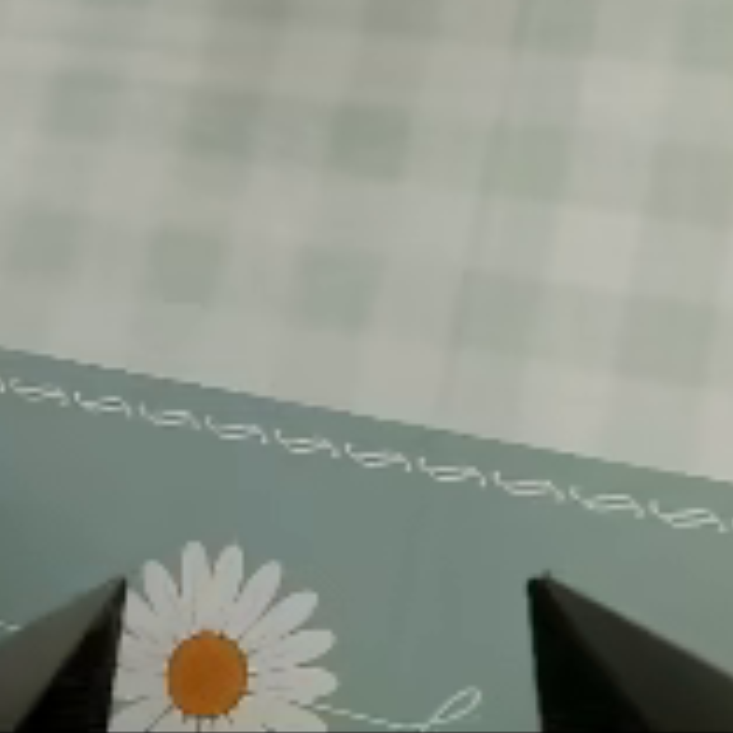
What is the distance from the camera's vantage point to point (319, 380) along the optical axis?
0.517m

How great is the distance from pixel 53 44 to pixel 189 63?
0.081m

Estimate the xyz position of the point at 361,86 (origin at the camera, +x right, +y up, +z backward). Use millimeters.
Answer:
(-3, 145, -557)

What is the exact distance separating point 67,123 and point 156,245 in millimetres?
91

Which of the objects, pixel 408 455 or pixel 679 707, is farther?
pixel 408 455

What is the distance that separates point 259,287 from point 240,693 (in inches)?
7.70

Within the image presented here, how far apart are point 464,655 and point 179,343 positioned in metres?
0.204

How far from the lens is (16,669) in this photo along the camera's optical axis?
0.480ft

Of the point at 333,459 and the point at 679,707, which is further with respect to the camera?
the point at 333,459

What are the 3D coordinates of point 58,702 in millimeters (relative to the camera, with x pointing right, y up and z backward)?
(-45, -49, -154)

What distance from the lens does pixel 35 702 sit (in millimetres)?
144

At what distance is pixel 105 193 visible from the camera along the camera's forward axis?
559mm

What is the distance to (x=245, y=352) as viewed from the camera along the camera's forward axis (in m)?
0.525

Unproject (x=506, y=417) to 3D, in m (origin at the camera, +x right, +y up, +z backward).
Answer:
(0.065, -0.024, -0.500)

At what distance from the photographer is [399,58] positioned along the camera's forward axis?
56.0cm

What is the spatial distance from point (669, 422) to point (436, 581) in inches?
5.01

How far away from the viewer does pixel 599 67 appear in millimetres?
543

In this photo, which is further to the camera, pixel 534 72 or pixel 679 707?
pixel 534 72

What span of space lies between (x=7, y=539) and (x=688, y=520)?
1.049 ft

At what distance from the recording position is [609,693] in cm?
15.8

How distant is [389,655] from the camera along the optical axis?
47.5 centimetres
